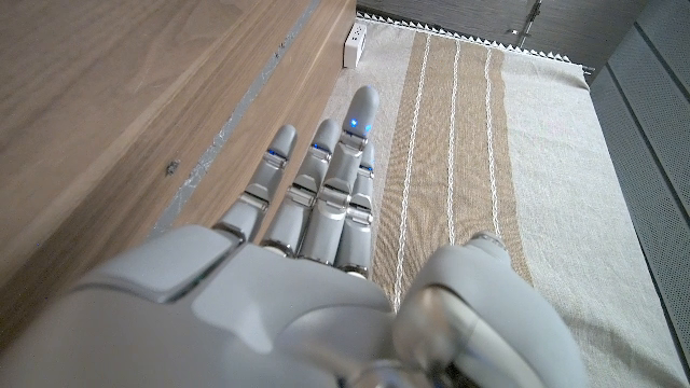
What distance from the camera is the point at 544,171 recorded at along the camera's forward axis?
2.056ft

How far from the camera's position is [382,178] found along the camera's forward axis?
0.587 m

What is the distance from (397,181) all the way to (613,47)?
6.403 ft

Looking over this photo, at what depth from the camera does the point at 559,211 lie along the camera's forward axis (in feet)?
1.889

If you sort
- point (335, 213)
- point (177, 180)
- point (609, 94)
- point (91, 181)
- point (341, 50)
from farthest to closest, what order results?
point (609, 94), point (341, 50), point (177, 180), point (91, 181), point (335, 213)

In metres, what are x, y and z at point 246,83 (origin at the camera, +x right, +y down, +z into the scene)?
(-0.132, -0.141, 0.307)

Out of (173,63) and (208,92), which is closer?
(173,63)

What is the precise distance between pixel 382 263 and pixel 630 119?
172.8 cm

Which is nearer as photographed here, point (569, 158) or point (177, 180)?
point (177, 180)

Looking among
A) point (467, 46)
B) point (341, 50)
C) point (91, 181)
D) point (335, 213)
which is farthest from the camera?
point (467, 46)

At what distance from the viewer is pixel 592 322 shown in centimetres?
45.8

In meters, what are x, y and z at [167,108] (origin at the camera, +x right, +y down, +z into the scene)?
(-0.156, -0.074, 0.205)

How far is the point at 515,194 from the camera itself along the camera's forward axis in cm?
58.9

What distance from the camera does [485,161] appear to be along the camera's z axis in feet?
2.067

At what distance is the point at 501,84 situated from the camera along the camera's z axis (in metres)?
0.782

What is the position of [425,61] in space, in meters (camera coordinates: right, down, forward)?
(0.257, -0.441, 0.814)

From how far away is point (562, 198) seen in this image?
594 mm

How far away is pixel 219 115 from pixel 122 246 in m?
0.151

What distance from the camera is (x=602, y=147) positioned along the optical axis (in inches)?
26.93

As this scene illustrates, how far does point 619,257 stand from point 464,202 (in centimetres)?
35.1

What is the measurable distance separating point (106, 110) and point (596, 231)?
2.788 ft

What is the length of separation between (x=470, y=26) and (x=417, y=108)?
131.9cm

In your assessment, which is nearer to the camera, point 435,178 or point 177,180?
point 177,180
